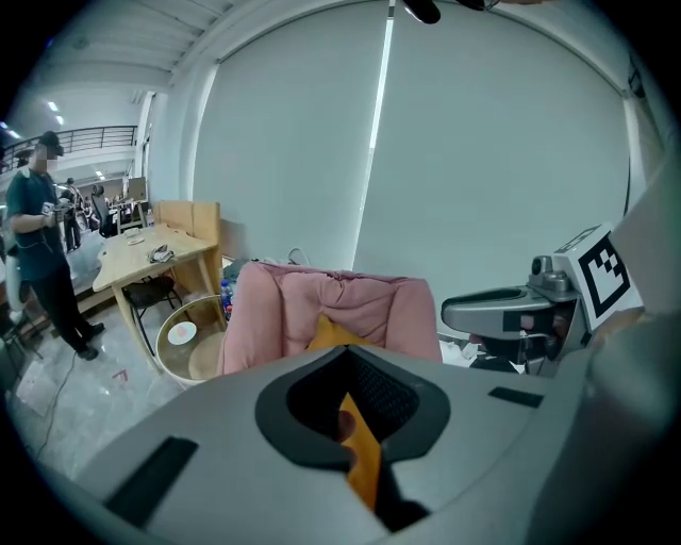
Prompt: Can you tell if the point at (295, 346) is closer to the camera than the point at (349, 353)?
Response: No

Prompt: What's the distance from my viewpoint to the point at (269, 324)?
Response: 42.1 centimeters

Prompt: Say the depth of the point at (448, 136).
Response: 50.9 centimeters

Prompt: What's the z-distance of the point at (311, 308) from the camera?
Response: 47.9 centimeters

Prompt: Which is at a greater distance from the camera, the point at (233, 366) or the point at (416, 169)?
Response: The point at (416, 169)

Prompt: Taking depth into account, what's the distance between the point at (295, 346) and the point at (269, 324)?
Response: 11.6 centimeters

